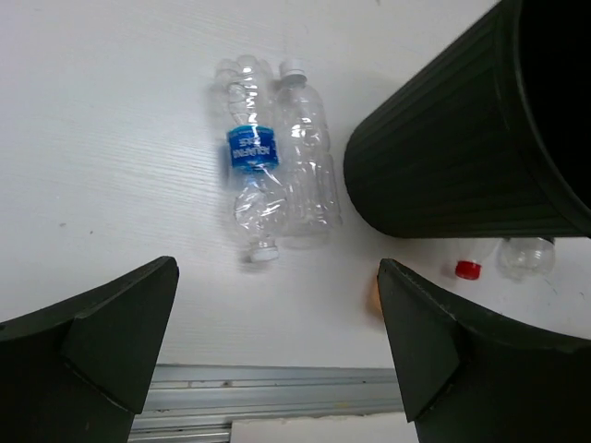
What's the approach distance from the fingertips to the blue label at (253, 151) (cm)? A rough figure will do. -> 22 centimetres
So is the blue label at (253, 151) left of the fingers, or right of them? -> left
